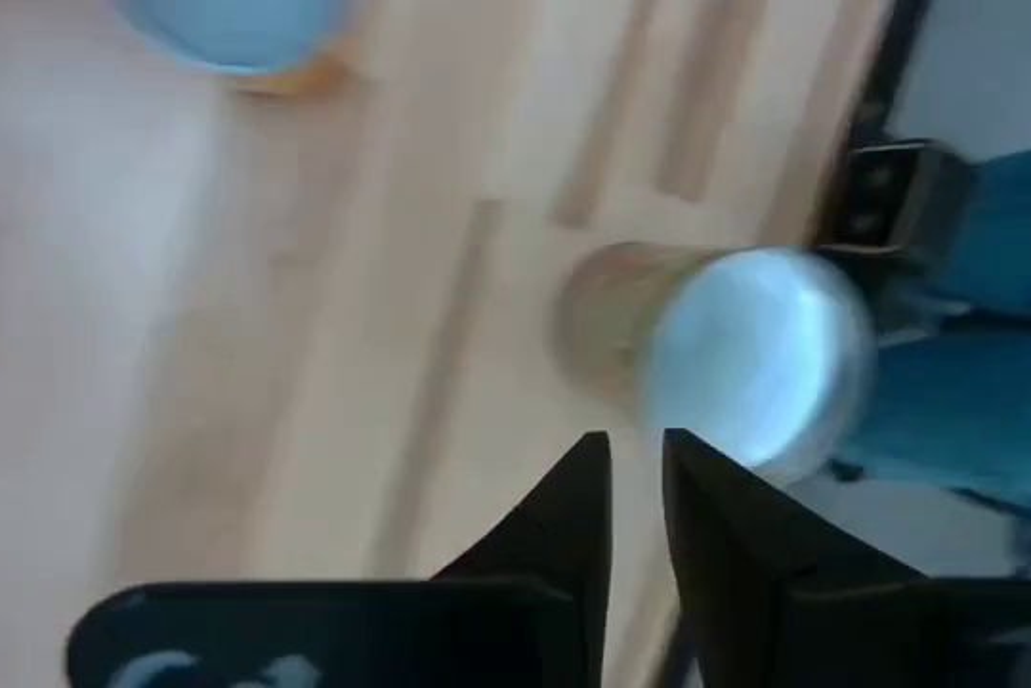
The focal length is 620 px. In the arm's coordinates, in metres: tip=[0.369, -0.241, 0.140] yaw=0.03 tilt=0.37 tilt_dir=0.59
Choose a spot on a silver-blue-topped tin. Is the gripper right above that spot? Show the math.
Silver-blue-topped tin: pixel (755, 364)
Where the gripper would land: (495, 346)
Error right in the picture ≈ 0.048 m
Error up in the picture ≈ 0.008 m (measured in the arm's xy plane; from this camera angle, the point appears below the landing spot)
Picture right, in the arm's axes = (cos(yaw), sin(yaw)) = (cos(0.03), sin(0.03)) = (1.000, 0.030)
Picture up, in the arm's axes = (-sin(yaw), cos(yaw)) = (-0.030, 1.000)
Move = error right × picture right + error up × picture up = 0.048 × (1.000, 0.030) + 0.008 × (-0.030, 1.000) = (0.048, 0.009) m
New position = tip + move = (0.369, -0.241) + (0.048, 0.009) = (0.417, -0.232) m
Distance to move = √(0.048² + 0.009²) = 0.049 m
Lined up (within 0.02 m)? 0.049 ≥ 0.02, so no
